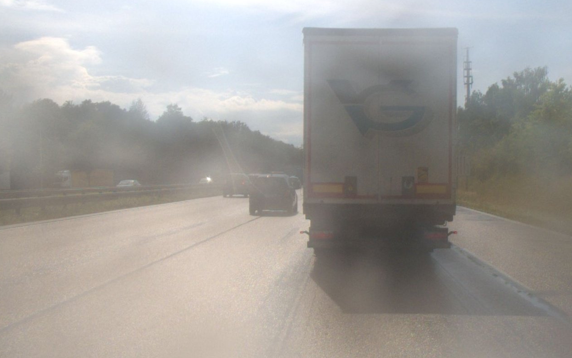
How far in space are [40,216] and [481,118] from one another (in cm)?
1746

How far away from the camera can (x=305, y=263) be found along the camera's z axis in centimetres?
1205

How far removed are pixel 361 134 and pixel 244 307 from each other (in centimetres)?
432

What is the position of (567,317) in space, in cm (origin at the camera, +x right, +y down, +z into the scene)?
(307, 144, 786)

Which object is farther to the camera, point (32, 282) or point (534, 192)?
point (534, 192)

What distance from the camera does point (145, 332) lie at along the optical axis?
7.08m

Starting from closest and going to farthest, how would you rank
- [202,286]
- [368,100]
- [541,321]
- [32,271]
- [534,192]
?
[541,321] < [202,286] < [32,271] < [368,100] < [534,192]

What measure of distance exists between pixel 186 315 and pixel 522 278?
5.45 meters

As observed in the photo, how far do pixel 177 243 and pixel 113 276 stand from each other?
17.7 ft

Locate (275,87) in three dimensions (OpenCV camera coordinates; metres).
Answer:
(-0.16, -1.43, 11.98)

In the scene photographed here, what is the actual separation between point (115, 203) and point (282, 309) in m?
25.0

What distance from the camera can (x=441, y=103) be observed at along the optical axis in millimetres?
11832

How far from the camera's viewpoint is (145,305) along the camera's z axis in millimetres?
8713

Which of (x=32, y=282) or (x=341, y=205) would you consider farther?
(x=341, y=205)

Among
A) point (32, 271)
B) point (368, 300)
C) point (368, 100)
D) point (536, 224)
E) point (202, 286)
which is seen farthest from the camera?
point (536, 224)

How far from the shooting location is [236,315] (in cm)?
821

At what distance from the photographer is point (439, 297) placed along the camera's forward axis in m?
9.25

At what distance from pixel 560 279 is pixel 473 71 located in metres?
3.42

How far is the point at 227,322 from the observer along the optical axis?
7.59 metres

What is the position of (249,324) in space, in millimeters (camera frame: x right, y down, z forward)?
(-378, 1438, 7689)

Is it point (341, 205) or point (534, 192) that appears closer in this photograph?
point (341, 205)

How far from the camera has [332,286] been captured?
10070mm

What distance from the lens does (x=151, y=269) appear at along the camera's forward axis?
11.7 m
